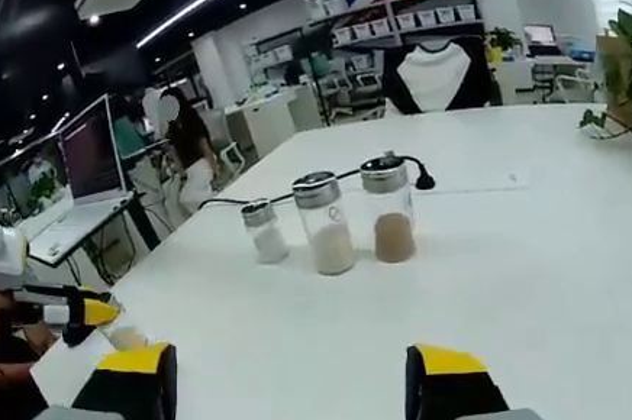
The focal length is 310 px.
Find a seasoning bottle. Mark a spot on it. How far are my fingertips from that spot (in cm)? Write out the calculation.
Where the fingertips would meet: at (315, 336), depth: about 12.8 cm
Seasoning bottle: at (318, 197), depth: about 33.6 cm
Forward = object depth - fingertip depth = 33.6 - 12.8 = 20.8 cm
Right of the fingertips: about 2.0 cm
Down from the fingertips: about -7.2 cm
Distance = sqrt(forward^2 + right^2 + down^2) = sqrt(20.8^2 + 2.0^2 + (-7.2)^2) = 22.1 cm
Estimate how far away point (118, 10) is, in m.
2.554
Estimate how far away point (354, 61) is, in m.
4.576
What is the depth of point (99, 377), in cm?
7.6
